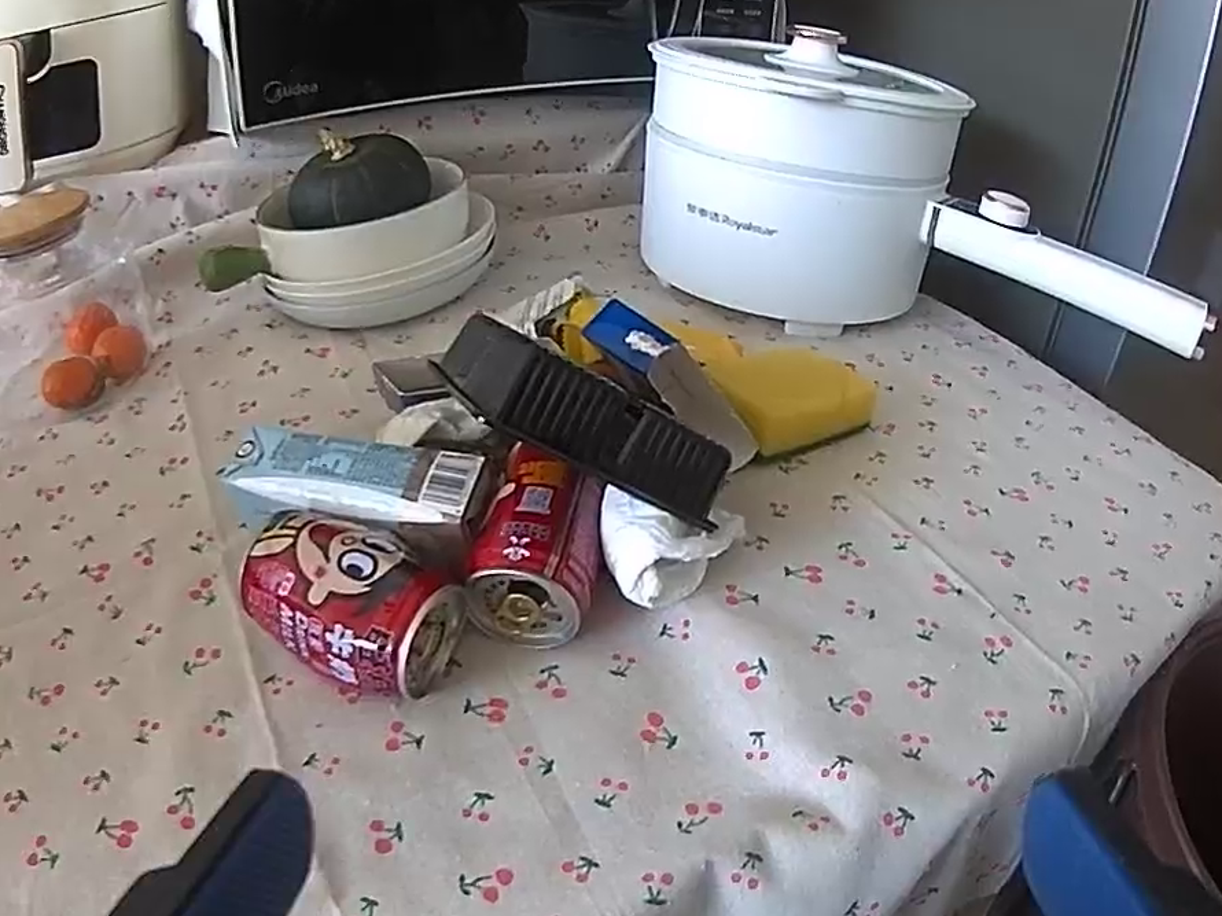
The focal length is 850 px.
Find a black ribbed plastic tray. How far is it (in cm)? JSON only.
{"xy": [585, 411], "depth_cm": 30.5}
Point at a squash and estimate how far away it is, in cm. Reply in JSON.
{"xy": [363, 181], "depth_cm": 49.4}
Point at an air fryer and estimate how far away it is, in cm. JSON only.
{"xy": [43, 19], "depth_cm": 41.2}
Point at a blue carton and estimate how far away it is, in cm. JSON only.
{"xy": [352, 473], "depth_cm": 33.7}
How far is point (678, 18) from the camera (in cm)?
59.6
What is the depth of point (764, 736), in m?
0.310
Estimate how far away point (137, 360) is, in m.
0.471
